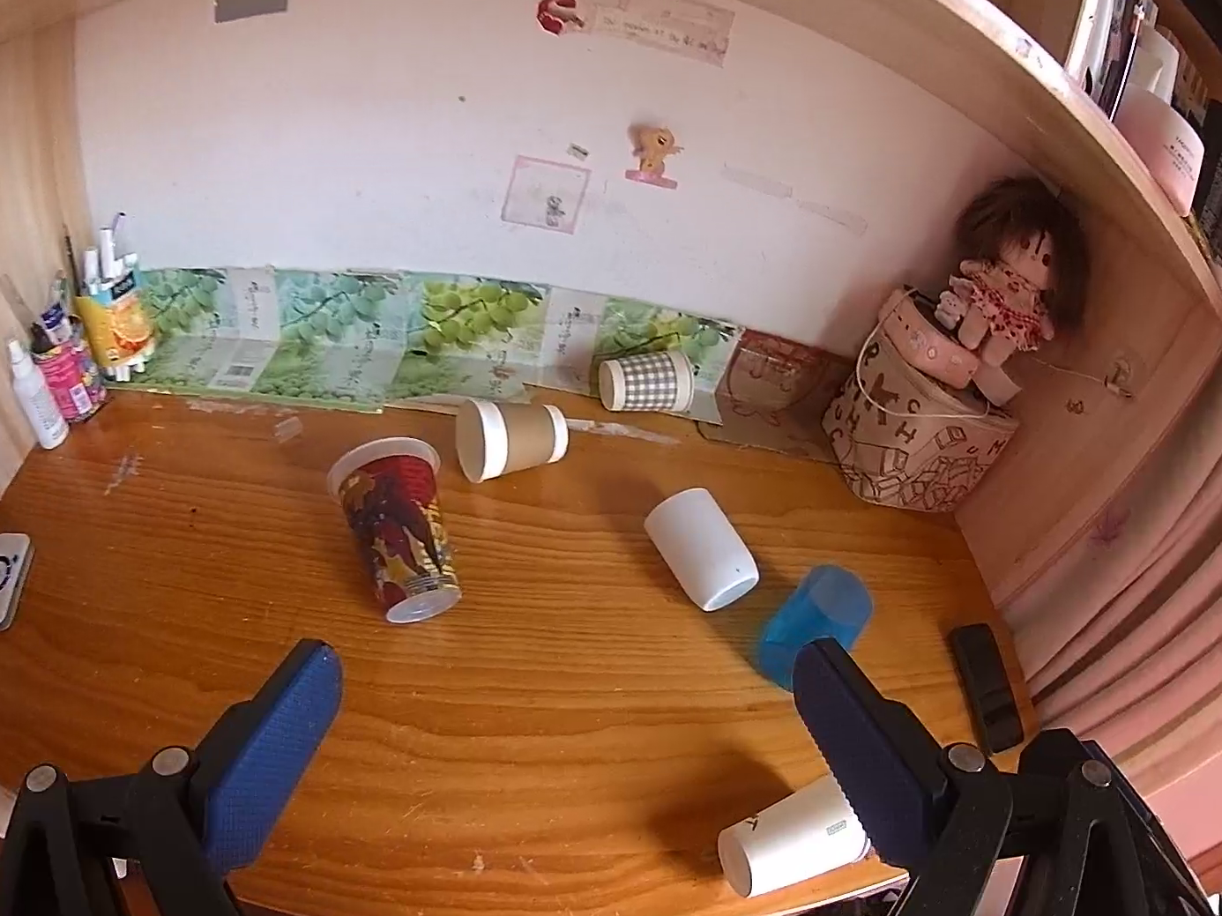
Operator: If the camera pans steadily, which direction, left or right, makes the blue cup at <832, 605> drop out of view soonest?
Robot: Left.
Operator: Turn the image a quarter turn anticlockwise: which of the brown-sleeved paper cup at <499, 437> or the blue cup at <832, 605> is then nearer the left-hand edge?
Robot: The brown-sleeved paper cup.
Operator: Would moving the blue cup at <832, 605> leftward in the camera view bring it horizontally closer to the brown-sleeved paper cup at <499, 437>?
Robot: Yes.
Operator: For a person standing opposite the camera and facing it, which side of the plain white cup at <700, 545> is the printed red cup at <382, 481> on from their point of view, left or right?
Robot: Right.
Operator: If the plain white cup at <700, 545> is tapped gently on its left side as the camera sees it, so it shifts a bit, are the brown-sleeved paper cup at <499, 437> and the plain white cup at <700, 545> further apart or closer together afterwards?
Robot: Further apart.
